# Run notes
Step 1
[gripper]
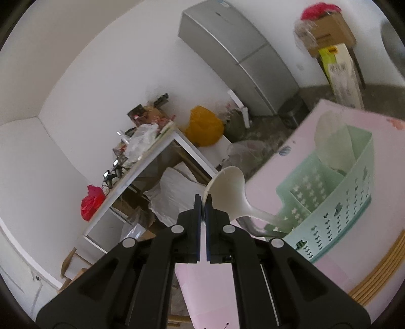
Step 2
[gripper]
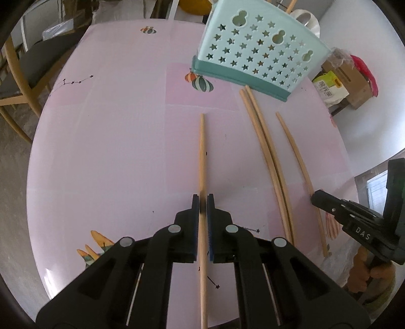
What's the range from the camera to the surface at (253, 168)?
0.17 m.
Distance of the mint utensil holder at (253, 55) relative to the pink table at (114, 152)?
0.22 m.
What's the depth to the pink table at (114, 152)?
0.13 m.
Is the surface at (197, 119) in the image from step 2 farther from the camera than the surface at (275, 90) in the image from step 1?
No.
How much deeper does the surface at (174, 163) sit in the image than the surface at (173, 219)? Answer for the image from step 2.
0.02 m.
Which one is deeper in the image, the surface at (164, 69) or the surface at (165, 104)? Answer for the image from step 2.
The surface at (164, 69).
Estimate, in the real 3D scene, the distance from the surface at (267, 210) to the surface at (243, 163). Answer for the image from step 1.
0.94 m.
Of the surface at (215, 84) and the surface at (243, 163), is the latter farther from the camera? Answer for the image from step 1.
No.
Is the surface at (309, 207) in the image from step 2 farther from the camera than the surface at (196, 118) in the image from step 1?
No.
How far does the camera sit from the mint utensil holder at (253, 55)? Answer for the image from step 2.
0.18 m.
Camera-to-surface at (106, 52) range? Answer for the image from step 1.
1.52 m.
